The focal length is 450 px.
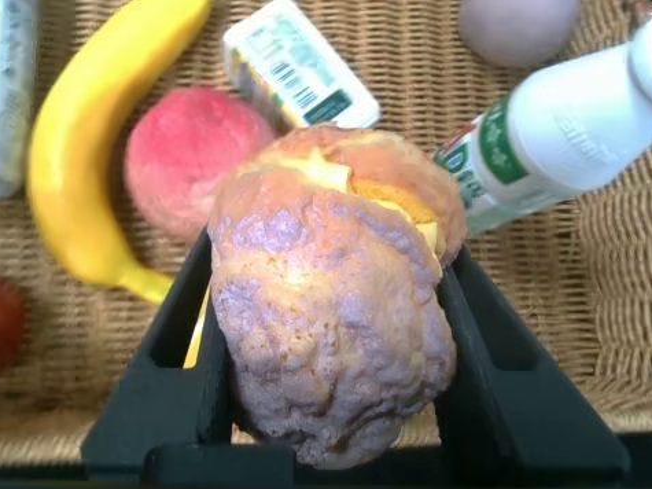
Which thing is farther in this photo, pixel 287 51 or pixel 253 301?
pixel 287 51

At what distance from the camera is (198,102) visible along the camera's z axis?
17.9 centimetres

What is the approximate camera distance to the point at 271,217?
0.256 ft

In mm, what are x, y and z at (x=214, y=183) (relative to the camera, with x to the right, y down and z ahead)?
(-45, -25, 179)

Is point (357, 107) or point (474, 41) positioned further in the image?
point (474, 41)

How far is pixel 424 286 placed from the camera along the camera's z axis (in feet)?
0.271

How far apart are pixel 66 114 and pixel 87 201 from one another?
0.042 metres

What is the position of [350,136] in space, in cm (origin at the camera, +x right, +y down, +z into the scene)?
(0.5, -2.3, 9.6)

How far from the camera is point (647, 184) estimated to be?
0.249m

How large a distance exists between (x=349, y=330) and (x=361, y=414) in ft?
0.052

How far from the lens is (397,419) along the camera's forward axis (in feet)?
0.271

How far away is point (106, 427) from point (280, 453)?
2.7cm

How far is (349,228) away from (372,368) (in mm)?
24

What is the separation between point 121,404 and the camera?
0.218 ft

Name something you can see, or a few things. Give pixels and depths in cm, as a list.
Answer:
- white bottle [582, 114]: 15.7 cm
- banana [98, 149]: 20.5 cm
- small packet [298, 65]: 22.0 cm
- brown bread bun [328, 320]: 7.2 cm

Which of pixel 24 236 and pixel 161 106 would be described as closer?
pixel 161 106

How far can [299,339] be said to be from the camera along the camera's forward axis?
7.1 cm

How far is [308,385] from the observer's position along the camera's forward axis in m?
0.072
